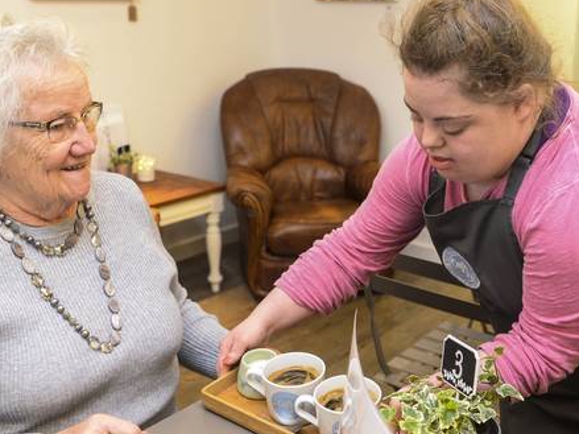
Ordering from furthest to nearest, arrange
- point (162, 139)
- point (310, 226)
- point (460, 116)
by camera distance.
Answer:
point (162, 139) > point (310, 226) > point (460, 116)

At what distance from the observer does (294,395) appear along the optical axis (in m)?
1.15

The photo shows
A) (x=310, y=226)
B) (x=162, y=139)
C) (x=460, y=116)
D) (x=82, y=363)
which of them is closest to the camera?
(x=460, y=116)

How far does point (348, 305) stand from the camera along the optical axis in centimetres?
381

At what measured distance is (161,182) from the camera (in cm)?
371

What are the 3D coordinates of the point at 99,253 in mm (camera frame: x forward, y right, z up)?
(1388, -363, -71)

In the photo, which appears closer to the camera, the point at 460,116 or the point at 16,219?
the point at 460,116

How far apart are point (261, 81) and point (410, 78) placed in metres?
3.29

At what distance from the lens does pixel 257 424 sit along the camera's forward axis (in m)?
1.17

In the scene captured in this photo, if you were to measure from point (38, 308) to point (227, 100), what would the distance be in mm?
3065

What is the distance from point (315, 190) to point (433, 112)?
304 centimetres

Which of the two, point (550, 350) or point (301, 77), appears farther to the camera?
point (301, 77)

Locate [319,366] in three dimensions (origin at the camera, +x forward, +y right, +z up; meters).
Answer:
(1.25, 0.05, -0.26)

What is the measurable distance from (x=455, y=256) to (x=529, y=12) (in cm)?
45

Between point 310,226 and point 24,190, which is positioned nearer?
point 24,190

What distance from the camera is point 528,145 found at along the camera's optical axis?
1.15 m

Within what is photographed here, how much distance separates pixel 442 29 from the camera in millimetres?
1052

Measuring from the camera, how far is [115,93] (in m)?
3.95

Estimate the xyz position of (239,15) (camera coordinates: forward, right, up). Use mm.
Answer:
(4551, -311, 1251)

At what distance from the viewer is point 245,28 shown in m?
4.61

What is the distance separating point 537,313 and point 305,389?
1.24 feet

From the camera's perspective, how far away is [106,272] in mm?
1373

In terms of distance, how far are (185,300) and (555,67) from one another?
2.93 feet
